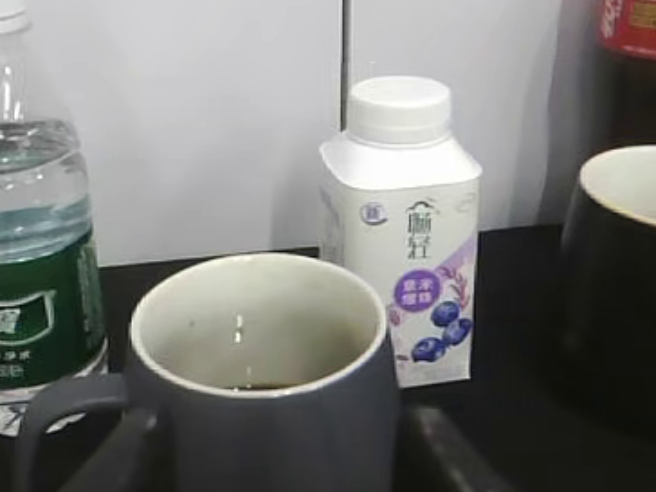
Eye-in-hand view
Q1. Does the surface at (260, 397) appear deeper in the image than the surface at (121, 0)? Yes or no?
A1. No.

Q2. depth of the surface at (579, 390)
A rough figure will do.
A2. About 36 centimeters.

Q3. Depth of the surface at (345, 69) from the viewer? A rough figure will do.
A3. About 45 centimeters.

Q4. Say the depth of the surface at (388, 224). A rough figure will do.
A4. About 33 centimeters.

